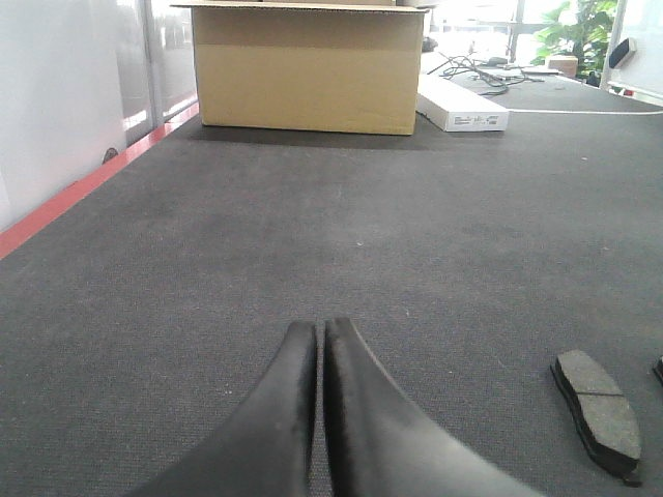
Prompt: the camera and the point at 363,271 less than 0.94 m apart?
Response: Yes

Prompt: How far does the point at 554,116 lie from the point of view of this shot (m)? Leave out the unit.
Response: 1.312

Prompt: Okay, the point at 312,271 versus the point at 261,391: which one's closer to the camera?
Response: point at 261,391

Prompt: More than 2 m between the camera and the point at 566,121?
Response: No

